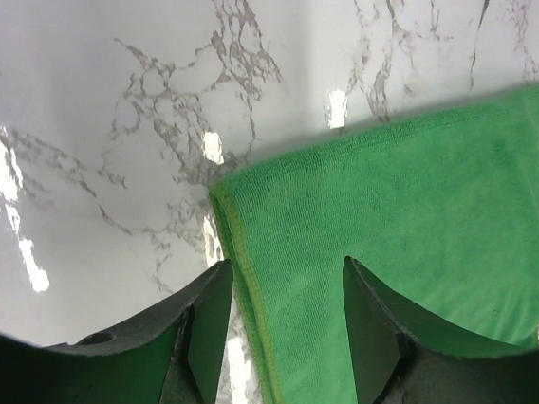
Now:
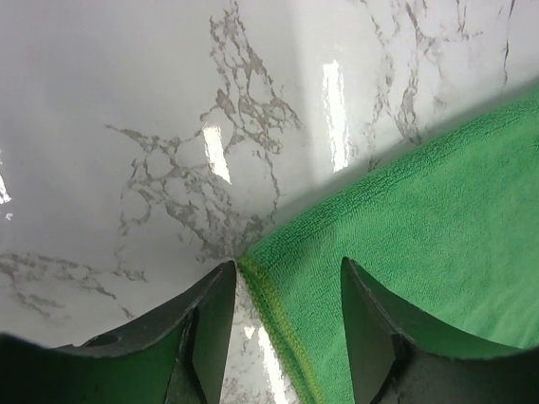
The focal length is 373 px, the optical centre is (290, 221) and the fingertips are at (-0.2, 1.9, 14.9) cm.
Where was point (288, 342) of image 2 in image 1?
[244, 277]
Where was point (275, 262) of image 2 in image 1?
[242, 194]
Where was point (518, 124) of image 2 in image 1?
[477, 123]
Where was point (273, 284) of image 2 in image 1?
[237, 211]
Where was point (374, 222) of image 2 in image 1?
[336, 181]
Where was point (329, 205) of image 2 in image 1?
[297, 153]
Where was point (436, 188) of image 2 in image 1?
[397, 165]
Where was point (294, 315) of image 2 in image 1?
[253, 251]
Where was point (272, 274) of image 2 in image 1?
[237, 201]
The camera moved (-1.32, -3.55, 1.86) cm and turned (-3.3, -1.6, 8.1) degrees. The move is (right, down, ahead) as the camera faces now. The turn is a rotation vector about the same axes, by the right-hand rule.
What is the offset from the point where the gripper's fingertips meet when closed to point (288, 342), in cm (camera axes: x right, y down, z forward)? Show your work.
In image 1: (244, 277)
Lens distortion: small
Without the rotation = (244, 277) rotated by (3.3, 1.6, -8.1) degrees = (262, 260)
Disparity in y = 260 - 342 = -82 px
Pixels from centre = 260 - 221 = 39 px
Depth = (focal length · move down - pixels from centre · move ahead) / disparity = (373 · (-3.55) - 39 · 1.86) / (-82) = (-1324.15 - 72.54) / (-82) = -1396.69 / (-82) = 17.0 cm
Right of the camera = (x - centre x) · depth / focal length = (288 - 290) · 17.0 / 373 = -0.1 cm
Down from the camera = (y - centre y) · depth / focal length = (342 - 221) · 17.0 / 373 = 5.5 cm
From the fingertips = (right, down, depth) - fingertips = (-0.1, 5.5, 17.0) - (-0.2, 1.9, 14.9) = (0.1, 3.6, 2.1) cm
If I closed now, would that point be between the fingertips? no
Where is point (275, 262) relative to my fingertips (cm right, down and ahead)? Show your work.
In image 1: (242, 194)
Lens distortion: small
Without the rotation = (242, 194) rotated by (3.3, 1.6, -8.1) degrees = (247, 179)
Disparity in y = 179 - 262 = -83 px
Pixels from centre = 179 - 221 = -42 px
Depth = (focal length · move down - pixels from centre · move ahead) / disparity = (373 · (-3.55) - (-42) · 1.86) / (-83) = (-1324.15 - (-78.12)) / (-83) = -1246.03 / (-83) = 15.0 cm
Right of the camera = (x - centre x) · depth / focal length = (275 - 290) · 15.0 / 373 = -0.6 cm
Down from the camera = (y - centre y) · depth / focal length = (262 - 221) · 15.0 / 373 = 1.6 cm
From the fingertips = (right, down, depth) - fingertips = (-0.6, 1.6, 15.0) - (-0.2, 1.9, 14.9) = (-0.4, -0.3, 0.1) cm
If I closed now, would that point be between the fingertips? yes
